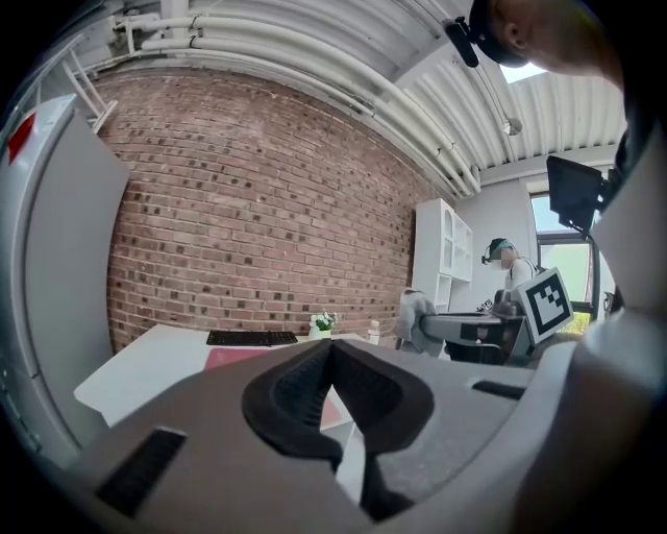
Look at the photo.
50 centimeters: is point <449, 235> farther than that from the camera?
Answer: Yep.
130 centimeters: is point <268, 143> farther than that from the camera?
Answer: Nope.
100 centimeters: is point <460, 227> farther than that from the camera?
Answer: Yep.
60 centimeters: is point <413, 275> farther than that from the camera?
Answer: Yep.
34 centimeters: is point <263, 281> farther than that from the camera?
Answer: Yep.
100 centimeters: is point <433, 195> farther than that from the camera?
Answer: Yep.
